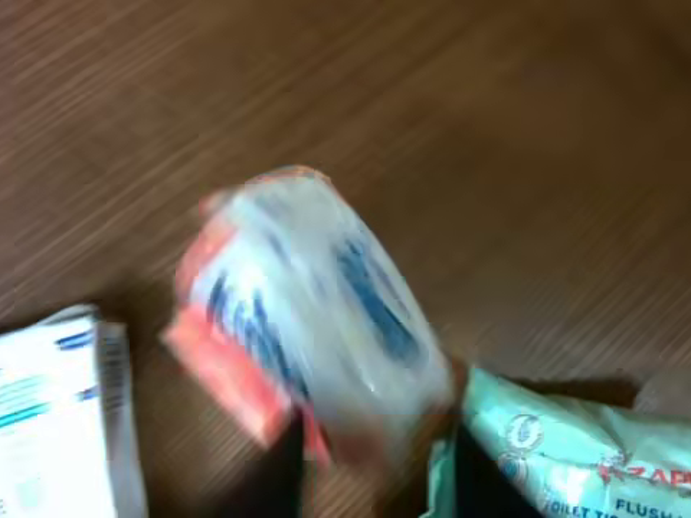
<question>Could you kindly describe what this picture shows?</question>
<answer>The picture looks down on a brown wood-look surface with a blurry white and pink-red package in the middle, a white box or packet at the left, a teal packet at the lower right, and dark gripper fingers at the bottom edge.</answer>
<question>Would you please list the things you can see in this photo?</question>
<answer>I can see a blurry white and pink-red package with blue writing, a teal packet, a white box or packet, and dark gripper fingers on a brown wood-look surface.</answer>
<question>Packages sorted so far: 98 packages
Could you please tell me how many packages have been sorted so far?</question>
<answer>So far, 98 packages have been sorted.</answer>
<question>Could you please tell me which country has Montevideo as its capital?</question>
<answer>Montevideo is the capital of Uruguay.</answer>
<question>What's the depth to point 595,464 in inches?</question>
<answer>6.8 in</answer>
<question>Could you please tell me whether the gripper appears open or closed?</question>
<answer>The gripper appears open, with its two dark fingers apart at the bottom edge.</answer>
<question>So how far away from us is point 333,482 in this picture in inches?</question>
<answer>7.4 in</answer>
<question>How much distance separates the camera from the teal Zappy pack located at 599,461 in inches?</question>
<answer>6.8 in</answer>
